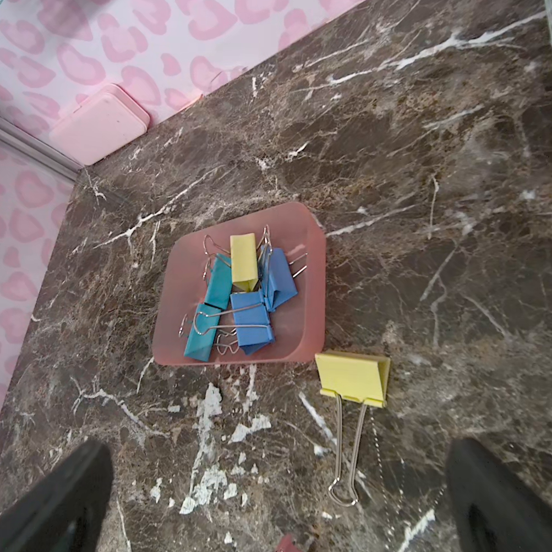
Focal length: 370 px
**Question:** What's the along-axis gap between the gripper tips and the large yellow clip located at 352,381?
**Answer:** 14.1 cm

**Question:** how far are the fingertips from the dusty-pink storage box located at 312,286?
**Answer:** 20.7 cm

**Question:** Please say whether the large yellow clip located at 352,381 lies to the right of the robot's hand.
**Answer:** yes

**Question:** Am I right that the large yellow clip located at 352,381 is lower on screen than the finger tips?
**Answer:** no

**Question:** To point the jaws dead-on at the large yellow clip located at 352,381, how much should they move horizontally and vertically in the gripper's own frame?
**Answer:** right: 5.6 cm and down: 11.3 cm

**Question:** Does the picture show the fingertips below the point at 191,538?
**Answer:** no

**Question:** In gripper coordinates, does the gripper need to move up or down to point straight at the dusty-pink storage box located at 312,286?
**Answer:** down

